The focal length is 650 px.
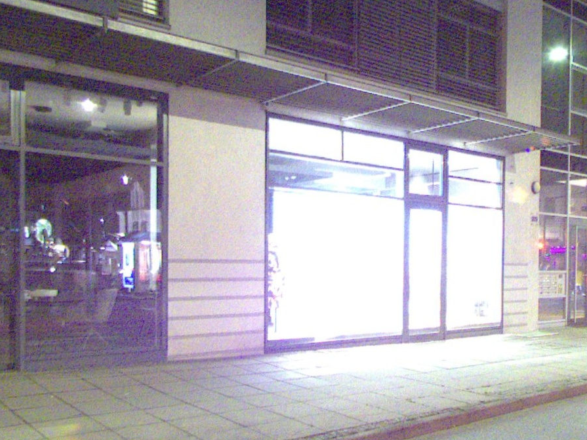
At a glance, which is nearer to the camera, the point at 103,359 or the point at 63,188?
the point at 103,359

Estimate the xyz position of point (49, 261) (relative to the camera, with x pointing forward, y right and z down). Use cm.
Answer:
(1463, -547, 92)

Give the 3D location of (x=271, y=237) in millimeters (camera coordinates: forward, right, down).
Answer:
(10347, -355, 281)

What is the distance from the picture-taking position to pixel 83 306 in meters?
9.06

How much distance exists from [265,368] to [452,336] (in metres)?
5.24

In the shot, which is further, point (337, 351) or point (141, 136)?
point (141, 136)

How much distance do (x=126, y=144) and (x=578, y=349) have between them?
8649 millimetres

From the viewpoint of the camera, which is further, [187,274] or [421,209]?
[421,209]

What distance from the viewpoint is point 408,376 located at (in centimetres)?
805

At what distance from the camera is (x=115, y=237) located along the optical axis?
480 inches

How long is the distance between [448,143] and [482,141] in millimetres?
1001

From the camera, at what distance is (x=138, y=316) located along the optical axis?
33.2 ft

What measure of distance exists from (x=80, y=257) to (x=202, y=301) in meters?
5.42

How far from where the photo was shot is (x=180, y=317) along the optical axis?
8758mm

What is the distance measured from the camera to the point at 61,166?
1277 centimetres

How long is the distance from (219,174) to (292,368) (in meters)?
2.83

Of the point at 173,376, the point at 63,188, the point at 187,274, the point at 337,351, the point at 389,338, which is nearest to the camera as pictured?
the point at 173,376

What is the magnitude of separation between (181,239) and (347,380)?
2916 mm

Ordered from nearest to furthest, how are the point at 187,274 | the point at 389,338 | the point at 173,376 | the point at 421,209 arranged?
the point at 173,376 → the point at 187,274 → the point at 389,338 → the point at 421,209

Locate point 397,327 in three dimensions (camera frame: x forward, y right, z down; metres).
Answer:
(11.32, 1.82, 1.82)

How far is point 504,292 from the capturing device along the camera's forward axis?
13.3 meters

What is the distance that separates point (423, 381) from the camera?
771cm

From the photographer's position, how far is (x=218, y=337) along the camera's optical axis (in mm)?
9085
